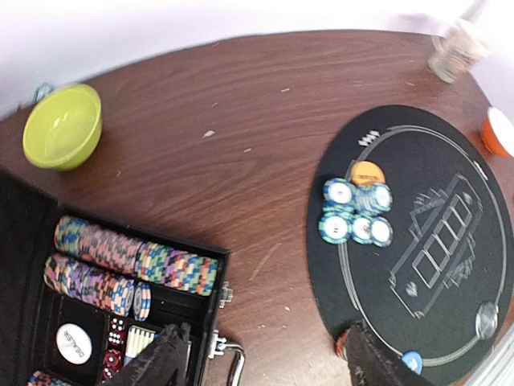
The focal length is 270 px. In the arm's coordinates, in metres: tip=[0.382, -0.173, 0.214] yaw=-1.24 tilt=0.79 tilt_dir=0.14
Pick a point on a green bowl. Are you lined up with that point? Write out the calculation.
Green bowl: at (63, 128)
Going straight down, the gripper lands at: (234, 308)
Gap right in the picture ~ -0.249 m
Gap up in the picture ~ 0.207 m
Picture right, in the arm's axes = (cos(yaw), sin(yaw)) = (cos(-1.24), sin(-1.24)) = (0.325, -0.946)
Picture up, in the arm's axes = (-sin(yaw), cos(yaw)) = (0.946, 0.325)
Move = gap right * picture right + gap up * picture up = -0.249 * (0.325, -0.946) + 0.207 * (0.946, 0.325) = (0.115, 0.303) m
New position = tip + move = (0.382, -0.173) + (0.115, 0.303) = (0.497, 0.130) m
Length of the move = sqrt(0.115**2 + 0.303**2) = 0.324 m
Lined up (within 0.02 m)? 0.324 >= 0.02, so no
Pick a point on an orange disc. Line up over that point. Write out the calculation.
Orange disc: at (366, 174)
Going straight down, the gripper lands at: (234, 308)
Gap right in the picture ~ 0.176 m
Gap up in the picture ~ 0.172 m
Picture right, in the arm's axes = (cos(yaw), sin(yaw)) = (cos(-1.24), sin(-1.24)) = (0.325, -0.946)
Picture up, in the arm's axes = (-sin(yaw), cos(yaw)) = (0.946, 0.325)
Move = gap right * picture right + gap up * picture up = 0.176 * (0.325, -0.946) + 0.172 * (0.946, 0.325) = (0.220, -0.111) m
New position = tip + move = (0.382, -0.173) + (0.220, -0.111) = (0.602, -0.284) m
Length of the move = sqrt(0.220**2 + (-0.111)**2) = 0.246 m
Already lined up (within 0.02 m)? 0.246 >= 0.02, so no
